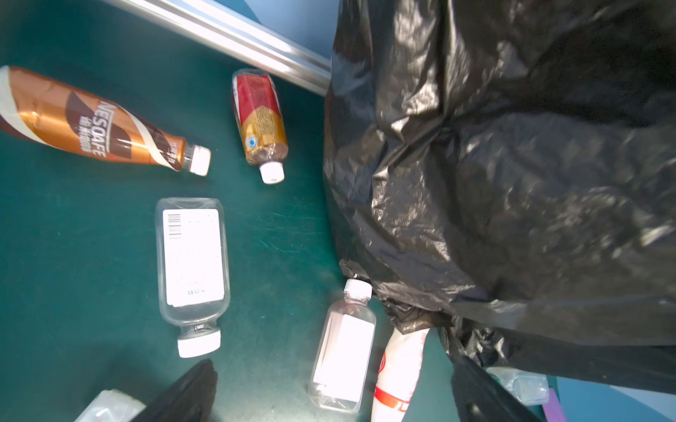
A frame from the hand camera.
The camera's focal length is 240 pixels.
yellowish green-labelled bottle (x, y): Not visible.
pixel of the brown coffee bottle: (92, 120)
